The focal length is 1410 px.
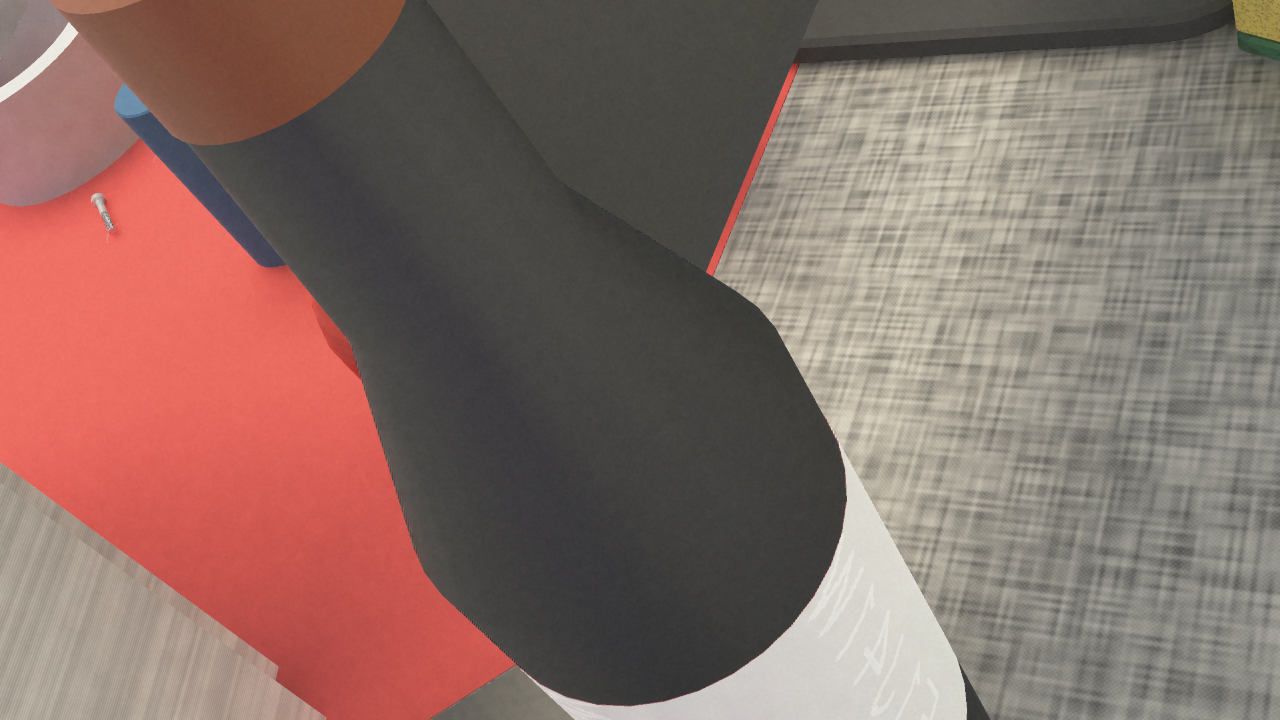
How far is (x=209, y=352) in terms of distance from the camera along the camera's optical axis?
1.579ft

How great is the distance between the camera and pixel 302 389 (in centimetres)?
44.9

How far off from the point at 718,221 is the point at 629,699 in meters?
0.124

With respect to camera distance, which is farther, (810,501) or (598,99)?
(598,99)

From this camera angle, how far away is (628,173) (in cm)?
26.0

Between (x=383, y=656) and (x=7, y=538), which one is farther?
(x=383, y=656)

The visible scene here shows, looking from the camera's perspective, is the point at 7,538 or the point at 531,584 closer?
the point at 531,584

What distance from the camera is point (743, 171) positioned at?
0.985 feet

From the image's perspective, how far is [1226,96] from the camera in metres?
0.368

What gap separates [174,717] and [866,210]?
8.80 inches

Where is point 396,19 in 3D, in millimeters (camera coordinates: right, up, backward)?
(-24, 33, -137)

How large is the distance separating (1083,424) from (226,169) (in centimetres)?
23.9

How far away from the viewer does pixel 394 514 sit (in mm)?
400

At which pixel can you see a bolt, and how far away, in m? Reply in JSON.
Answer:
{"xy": [101, 204], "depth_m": 0.562}

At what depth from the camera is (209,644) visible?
0.330 metres

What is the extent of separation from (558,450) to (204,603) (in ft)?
0.909

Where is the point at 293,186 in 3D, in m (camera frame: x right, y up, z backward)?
(-0.035, 0.017, -0.140)

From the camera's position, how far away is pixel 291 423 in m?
0.442
